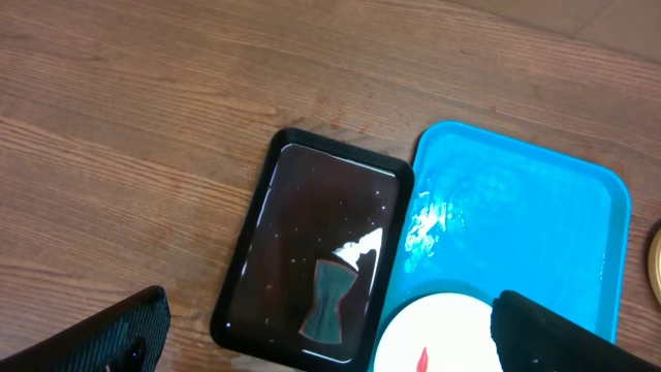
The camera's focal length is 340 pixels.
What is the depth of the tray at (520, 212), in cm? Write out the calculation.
True span ≈ 29.7 cm
Opposite edges: (404, 226), (624, 253)
Span in pixels = √((624 - 404)² + (253 - 226)²) = 222 px
Depth = focal length · true span / span in pixels = 340 · 29.7 / 222 = 45.5 cm
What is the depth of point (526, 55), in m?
0.509
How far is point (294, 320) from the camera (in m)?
0.412
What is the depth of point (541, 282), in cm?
44.0
